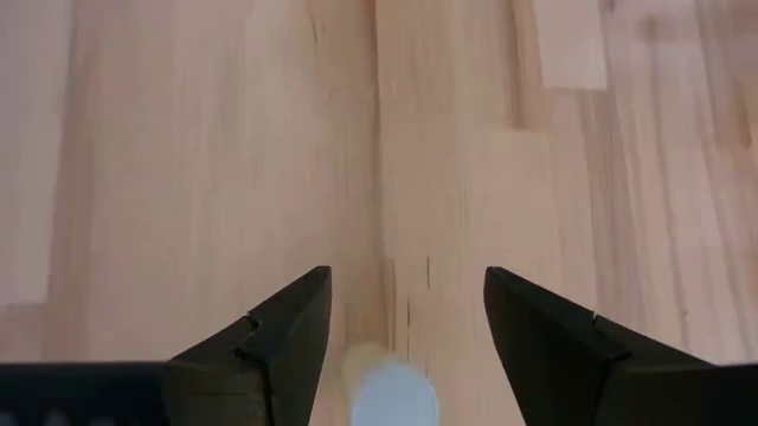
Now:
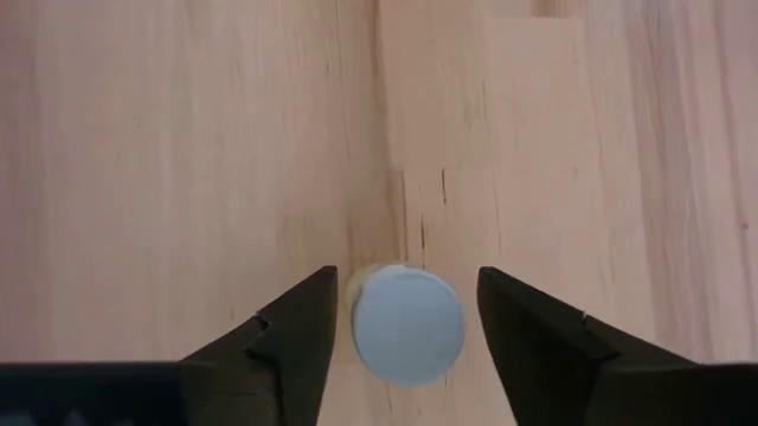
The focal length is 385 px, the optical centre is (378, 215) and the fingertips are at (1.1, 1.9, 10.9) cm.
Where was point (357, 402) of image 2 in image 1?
out of view
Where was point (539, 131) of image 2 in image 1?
[511, 228]
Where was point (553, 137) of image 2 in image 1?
[522, 233]
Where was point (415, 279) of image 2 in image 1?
[401, 375]
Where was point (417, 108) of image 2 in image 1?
[409, 204]
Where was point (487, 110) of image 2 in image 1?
[468, 208]
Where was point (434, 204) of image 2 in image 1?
[419, 289]
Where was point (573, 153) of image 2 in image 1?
[539, 247]
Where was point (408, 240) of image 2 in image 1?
[395, 324]
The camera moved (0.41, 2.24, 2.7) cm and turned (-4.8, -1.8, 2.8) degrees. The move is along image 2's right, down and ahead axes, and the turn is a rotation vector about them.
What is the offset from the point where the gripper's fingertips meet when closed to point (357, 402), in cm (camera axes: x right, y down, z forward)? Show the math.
Same point in image 1: out of view, so can't triangulate
Depth: about 14.5 cm
Right of the camera = (x - centre x) * depth / focal length = (357 - 378) * 14.5 / 385 = -0.8 cm
Down from the camera = (y - centre y) * depth / focal length = (402 - 215) * 14.5 / 385 = 7.0 cm
Offset = (right, down, depth) - fingertips = (-0.8, 7.0, 14.5) - (1.1, 1.9, 10.9) = (-1.9, 5.1, 3.6) cm
Would closing now pinch that exact spot? no
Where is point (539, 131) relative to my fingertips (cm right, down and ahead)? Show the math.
Same point in image 1: (511, 228)
Lens distortion: small
Without the rotation = (511, 228) rotated by (4.8, 1.8, -2.8) degrees = (525, 189)
Parallax in y = 189 - 131 = 58 px
Pixels from centre = 189 - 215 = -26 px
Depth = (focal length * move down - pixels from centre * move ahead) / parallax = (385 * 2.24 - (-26) * 2.7) / 58 = (862.4 - (-70.2)) / 58 = 932.6 / 58 = 16.1 cm
Right of the camera = (x - centre x) * depth / focal length = (539 - 378) * 16.1 / 385 = 6.7 cm
Down from the camera = (y - centre y) * depth / focal length = (131 - 215) * 16.1 / 385 = -3.5 cm
Offset = (right, down, depth) - fingertips = (6.7, -3.5, 16.1) - (1.1, 1.9, 10.9) = (5.6, -5.4, 5.2) cm
Would closing now pinch that exact spot? no
